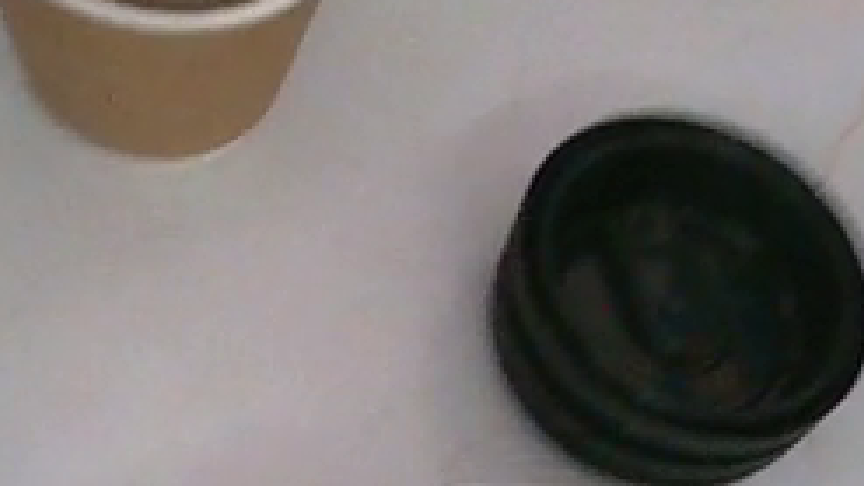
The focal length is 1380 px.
**Question:** To put the black lid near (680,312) dead centre, is aiming the camera a bit more to the right the correct fix?
[A] no
[B] yes
**Answer:** [B] yes

**Question:** If the black lid is the target, which direction of camera turn would worsen the aim, right or left?
[A] right
[B] left
**Answer:** [B] left

